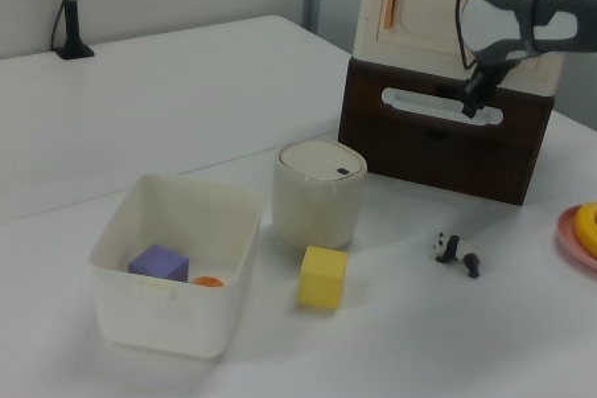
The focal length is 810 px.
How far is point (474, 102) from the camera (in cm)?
123.3
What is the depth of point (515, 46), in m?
0.94
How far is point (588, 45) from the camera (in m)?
0.84
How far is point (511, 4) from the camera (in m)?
0.94
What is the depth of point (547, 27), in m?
0.89
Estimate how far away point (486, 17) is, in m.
0.97
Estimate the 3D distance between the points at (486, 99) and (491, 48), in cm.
32.4
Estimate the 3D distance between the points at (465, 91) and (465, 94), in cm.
1.3
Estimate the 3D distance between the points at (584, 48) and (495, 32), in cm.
13.9
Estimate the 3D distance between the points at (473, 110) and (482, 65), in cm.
10.5
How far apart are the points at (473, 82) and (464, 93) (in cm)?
2.4
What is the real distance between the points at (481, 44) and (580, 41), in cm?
16.5
